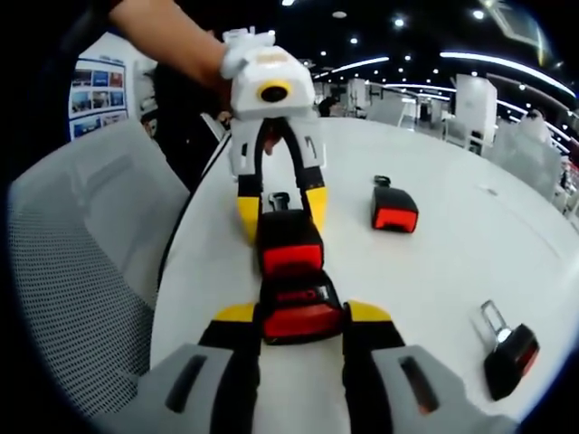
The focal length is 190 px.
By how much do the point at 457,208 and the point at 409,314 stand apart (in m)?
0.220

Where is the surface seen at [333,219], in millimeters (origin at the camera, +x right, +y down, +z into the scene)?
(42, -4, 217)

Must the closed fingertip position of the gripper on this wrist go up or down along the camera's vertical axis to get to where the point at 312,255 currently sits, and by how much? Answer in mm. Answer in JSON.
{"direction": "up", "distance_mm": 38}

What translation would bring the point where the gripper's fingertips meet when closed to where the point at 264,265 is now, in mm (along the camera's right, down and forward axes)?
(-27, -31, 8)

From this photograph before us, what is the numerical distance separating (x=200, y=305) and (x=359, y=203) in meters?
0.215

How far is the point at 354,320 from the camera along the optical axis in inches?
3.30

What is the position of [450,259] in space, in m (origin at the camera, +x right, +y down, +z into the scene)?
(0.155, 0.038, 0.145)

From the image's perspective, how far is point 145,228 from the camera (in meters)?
0.190

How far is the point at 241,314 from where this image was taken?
0.090 meters

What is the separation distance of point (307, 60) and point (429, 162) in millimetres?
6261

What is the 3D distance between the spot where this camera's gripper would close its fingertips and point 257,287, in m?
0.042

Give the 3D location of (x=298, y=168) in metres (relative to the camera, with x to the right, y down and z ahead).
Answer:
(0.002, -0.053, 0.182)

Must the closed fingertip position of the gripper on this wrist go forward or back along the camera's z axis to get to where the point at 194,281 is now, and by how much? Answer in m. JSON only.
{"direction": "forward", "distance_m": 0.025}

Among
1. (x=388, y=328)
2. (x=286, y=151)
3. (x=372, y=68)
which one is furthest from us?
(x=372, y=68)

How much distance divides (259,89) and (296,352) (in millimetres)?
188

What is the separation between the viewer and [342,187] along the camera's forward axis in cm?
28.5

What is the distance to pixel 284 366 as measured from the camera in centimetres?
9.2

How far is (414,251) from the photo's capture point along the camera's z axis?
0.531ft

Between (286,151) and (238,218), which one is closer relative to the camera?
(238,218)

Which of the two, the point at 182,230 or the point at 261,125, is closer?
the point at 261,125

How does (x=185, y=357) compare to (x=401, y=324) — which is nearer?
(x=185, y=357)

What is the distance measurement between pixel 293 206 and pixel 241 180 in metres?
0.088

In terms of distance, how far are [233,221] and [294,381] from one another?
187mm

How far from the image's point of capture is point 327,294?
10.8 cm

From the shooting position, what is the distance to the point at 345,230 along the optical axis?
0.650 ft

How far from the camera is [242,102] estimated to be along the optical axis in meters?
0.133

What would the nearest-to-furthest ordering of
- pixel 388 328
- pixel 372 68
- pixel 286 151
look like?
pixel 388 328 → pixel 286 151 → pixel 372 68
